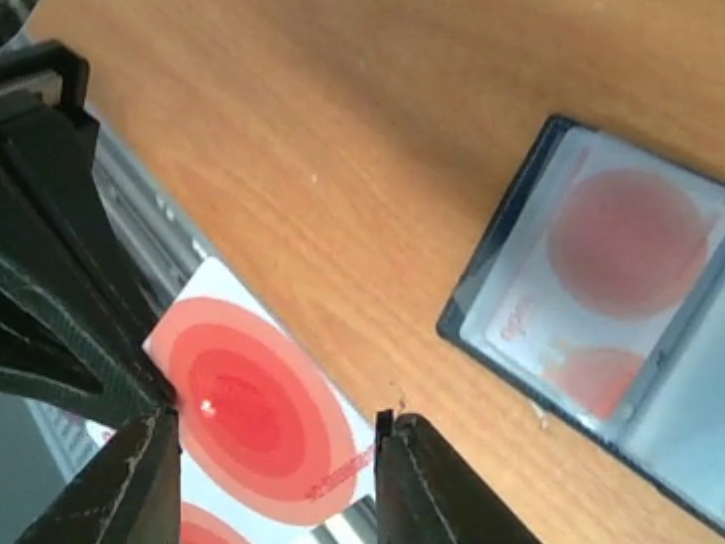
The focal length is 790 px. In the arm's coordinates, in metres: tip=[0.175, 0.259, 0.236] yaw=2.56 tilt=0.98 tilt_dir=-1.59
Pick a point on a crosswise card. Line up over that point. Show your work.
Crosswise card: at (280, 450)
Going straight down, the gripper lands at: (691, 444)
Error right in the picture ≈ -0.041 m
Error up in the picture ≈ -0.001 m
Picture right, in the arm's axes = (cos(yaw), sin(yaw)) = (cos(2.56), sin(2.56)) = (-0.836, 0.549)
Picture up, in the arm's axes = (-sin(yaw), cos(yaw)) = (-0.549, -0.836)
Move = error right × picture right + error up × picture up = -0.041 × (-0.836, 0.549) + (-0.001) × (-0.549, -0.836) = (0.035, -0.022) m
New position = tip + move = (0.175, 0.259) + (0.035, -0.022) = (0.210, 0.237) m
Length of the move = √(0.035² + (-0.022)²) = 0.041 m
Lined up before moving (within 0.02 m)? 0.041 ≥ 0.02, so no
